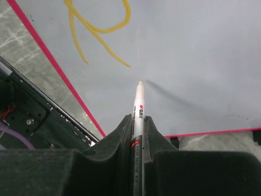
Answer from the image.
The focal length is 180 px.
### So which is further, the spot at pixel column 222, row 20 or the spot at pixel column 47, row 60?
The spot at pixel column 47, row 60.

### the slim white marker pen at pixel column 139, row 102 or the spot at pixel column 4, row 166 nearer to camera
The spot at pixel column 4, row 166.

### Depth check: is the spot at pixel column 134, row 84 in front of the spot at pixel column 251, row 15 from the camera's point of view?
No.

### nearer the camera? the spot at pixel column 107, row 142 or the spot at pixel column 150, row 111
The spot at pixel column 107, row 142.

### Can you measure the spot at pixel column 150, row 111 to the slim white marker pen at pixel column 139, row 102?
3.8 inches.

